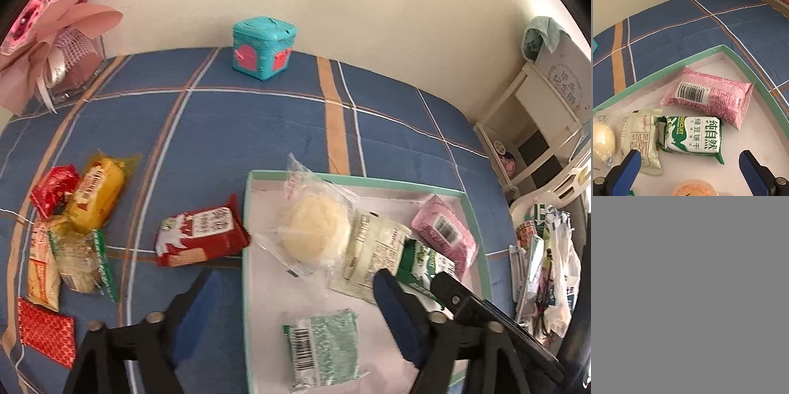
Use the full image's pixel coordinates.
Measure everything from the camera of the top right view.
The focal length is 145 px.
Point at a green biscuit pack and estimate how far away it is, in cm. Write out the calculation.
Position in the image: (693, 136)
Edges: (664, 134), (721, 141)
Size in the image = √((721 - 664)² + (141 - 134)²) = 57 px
Real size ≈ 6.4 cm
Distance from the camera = focal length × real size / size in the image = 145 × 6.4 / 57 = 16.3 cm
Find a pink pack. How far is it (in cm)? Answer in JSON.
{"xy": [710, 96], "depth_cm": 15.9}
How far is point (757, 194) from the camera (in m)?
0.07
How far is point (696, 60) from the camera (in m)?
0.21
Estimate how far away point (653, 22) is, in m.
0.31
